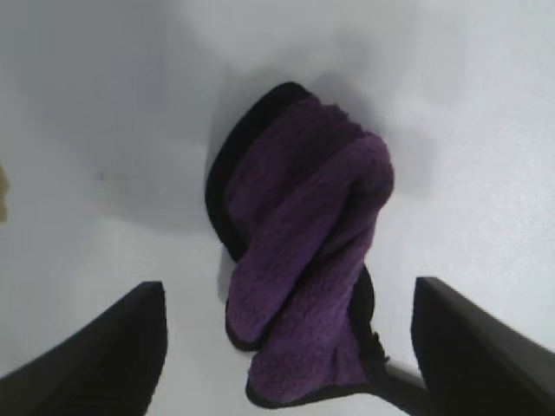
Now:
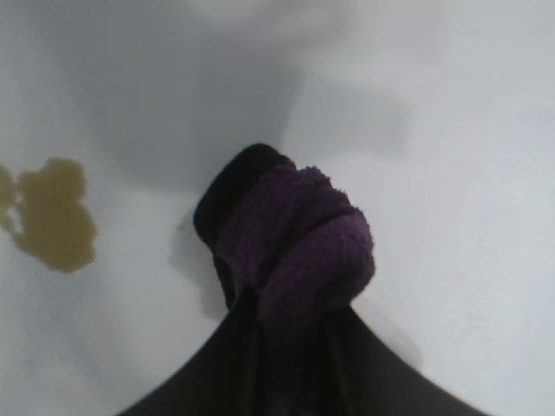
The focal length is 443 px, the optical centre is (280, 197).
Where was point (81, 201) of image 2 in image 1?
out of view
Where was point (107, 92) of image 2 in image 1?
out of view
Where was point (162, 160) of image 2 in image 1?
[79, 89]
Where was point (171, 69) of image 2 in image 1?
out of view
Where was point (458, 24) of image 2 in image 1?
out of view
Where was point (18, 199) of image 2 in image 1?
out of view
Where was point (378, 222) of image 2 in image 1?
hidden
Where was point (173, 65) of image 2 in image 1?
out of view
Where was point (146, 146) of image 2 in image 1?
[60, 72]
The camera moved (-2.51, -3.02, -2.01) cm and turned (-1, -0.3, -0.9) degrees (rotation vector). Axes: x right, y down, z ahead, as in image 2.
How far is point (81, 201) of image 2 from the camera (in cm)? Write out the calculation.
In image 1: out of view, so can't triangulate
Estimated depth: about 20.6 cm
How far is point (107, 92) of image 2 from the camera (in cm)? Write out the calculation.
In image 1: out of view, so can't triangulate
Estimated depth: about 18.9 cm
